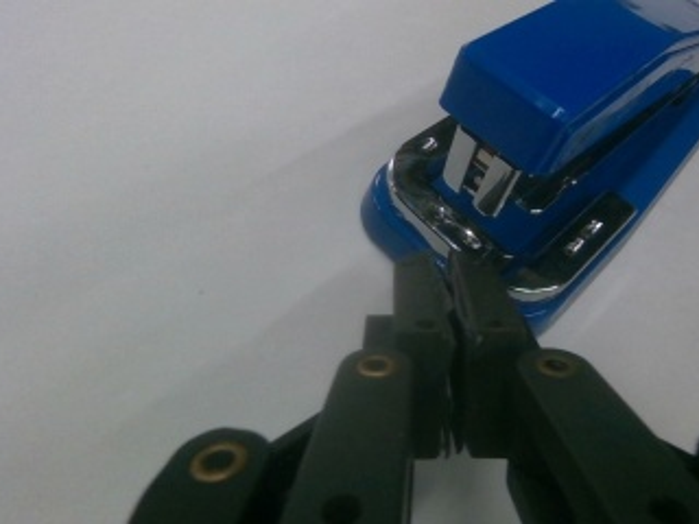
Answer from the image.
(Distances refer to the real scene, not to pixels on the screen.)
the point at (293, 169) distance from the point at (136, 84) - 2 inches.
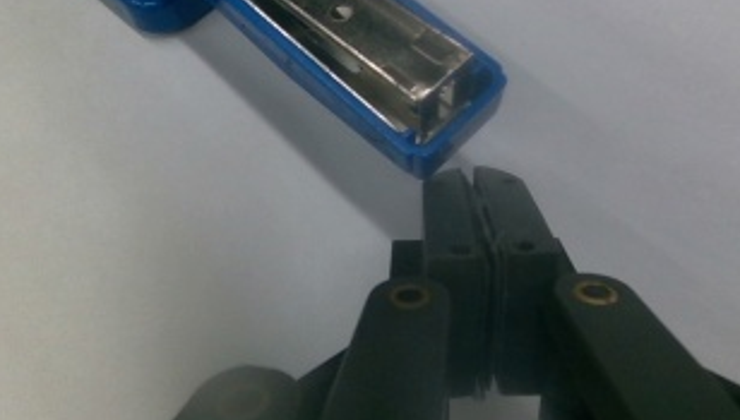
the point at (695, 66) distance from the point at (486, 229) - 3 inches.
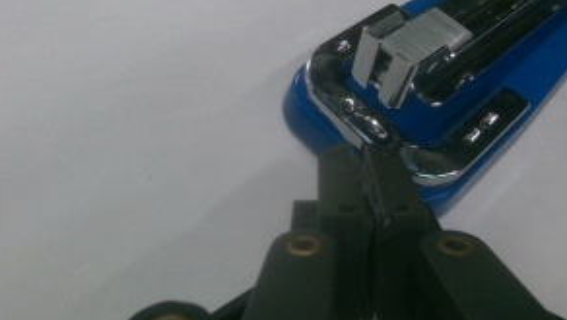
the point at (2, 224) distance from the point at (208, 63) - 3 inches.
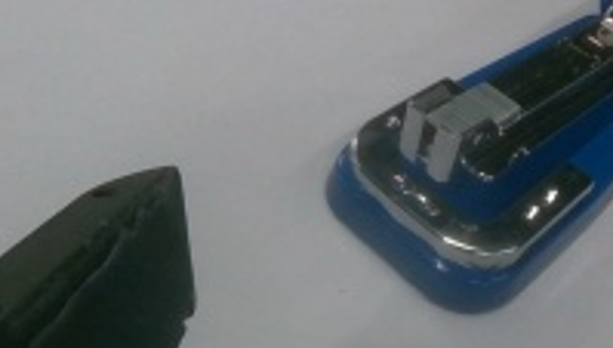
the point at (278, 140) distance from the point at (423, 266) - 2 inches.
